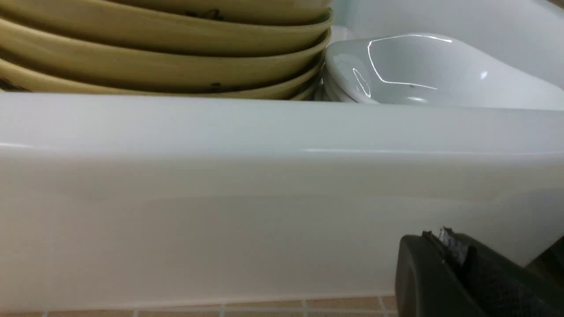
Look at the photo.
depth of the spot at pixel (484,165) ... 123 millimeters.
measured distance the spot at pixel (260,19) to the spot at pixel (124,156) ... 98 millimeters.
closest to lens, the spot at pixel (124,156) or the spot at pixel (168,14) ... The spot at pixel (124,156).
the spot at pixel (44,215) distance from lens ... 125 millimeters.
true distance the spot at pixel (168,14) to the spot at pixel (69,108) ... 60 millimeters.
